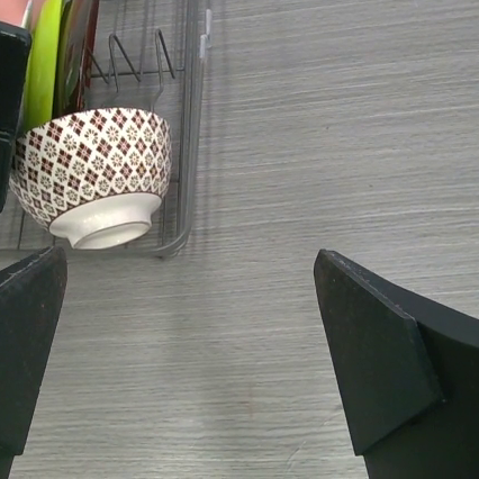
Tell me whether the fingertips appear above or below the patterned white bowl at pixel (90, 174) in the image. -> below
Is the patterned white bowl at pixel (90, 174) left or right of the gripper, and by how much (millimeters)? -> left: 58 mm
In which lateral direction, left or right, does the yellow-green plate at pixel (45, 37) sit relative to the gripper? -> left
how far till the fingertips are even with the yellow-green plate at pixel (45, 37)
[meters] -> approximately 0.174 m
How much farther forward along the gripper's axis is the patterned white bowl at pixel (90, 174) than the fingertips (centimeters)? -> approximately 9.5 cm
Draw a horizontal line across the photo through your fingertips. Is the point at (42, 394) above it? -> no
